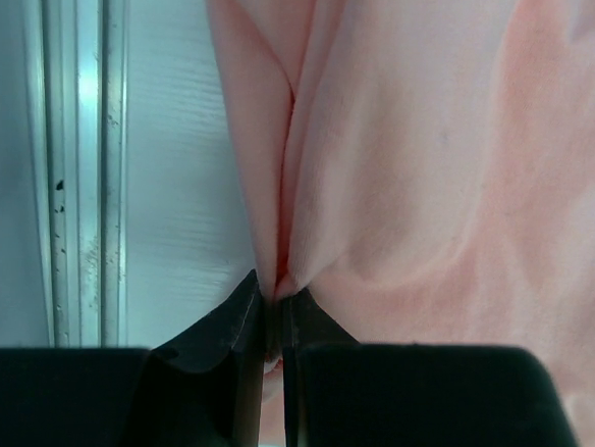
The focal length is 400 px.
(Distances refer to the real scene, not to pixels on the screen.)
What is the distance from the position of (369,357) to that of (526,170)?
0.164 meters

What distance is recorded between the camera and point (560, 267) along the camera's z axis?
0.598 ft

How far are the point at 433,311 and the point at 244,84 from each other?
12.4 cm

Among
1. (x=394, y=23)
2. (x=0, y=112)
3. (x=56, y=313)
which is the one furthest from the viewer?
(x=56, y=313)

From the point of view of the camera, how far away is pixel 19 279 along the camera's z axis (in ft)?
0.567

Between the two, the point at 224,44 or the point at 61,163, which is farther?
the point at 61,163

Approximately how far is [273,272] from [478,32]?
0.355ft

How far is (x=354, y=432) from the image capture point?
3.3cm

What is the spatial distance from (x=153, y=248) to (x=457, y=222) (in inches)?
5.07

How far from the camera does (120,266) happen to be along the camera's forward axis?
0.568 ft

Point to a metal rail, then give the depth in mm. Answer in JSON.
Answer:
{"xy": [76, 164], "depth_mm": 161}

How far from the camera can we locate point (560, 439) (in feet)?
0.096

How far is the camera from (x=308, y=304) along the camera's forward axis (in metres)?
0.105

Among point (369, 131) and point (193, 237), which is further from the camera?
point (193, 237)

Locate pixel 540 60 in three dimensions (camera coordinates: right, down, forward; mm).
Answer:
(91, -61, 151)

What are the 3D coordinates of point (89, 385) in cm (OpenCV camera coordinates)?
(-1.8, 1.4, 3.4)

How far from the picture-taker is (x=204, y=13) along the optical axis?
0.144m

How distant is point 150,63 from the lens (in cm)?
14.8

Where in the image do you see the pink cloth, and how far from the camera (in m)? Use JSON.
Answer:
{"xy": [428, 164], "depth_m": 0.150}
